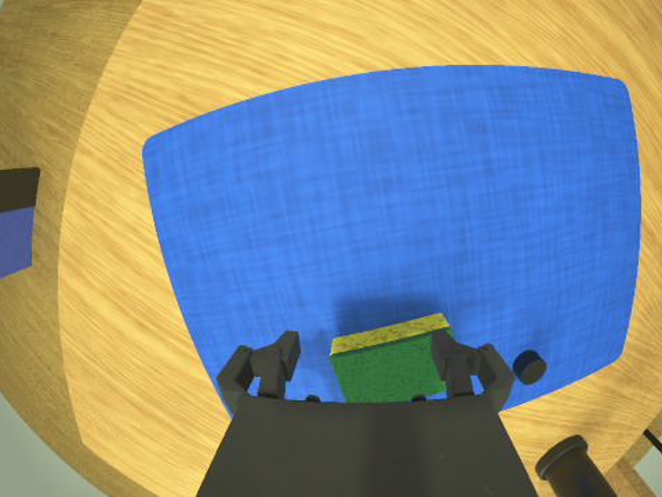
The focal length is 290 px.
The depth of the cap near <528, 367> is 206 mm.
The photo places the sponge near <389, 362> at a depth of 199 mm.
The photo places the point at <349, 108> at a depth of 190 mm.
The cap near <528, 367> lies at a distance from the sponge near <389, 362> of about 138 mm.
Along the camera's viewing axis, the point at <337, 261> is 216 mm out.
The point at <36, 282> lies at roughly 1260 mm from the camera.
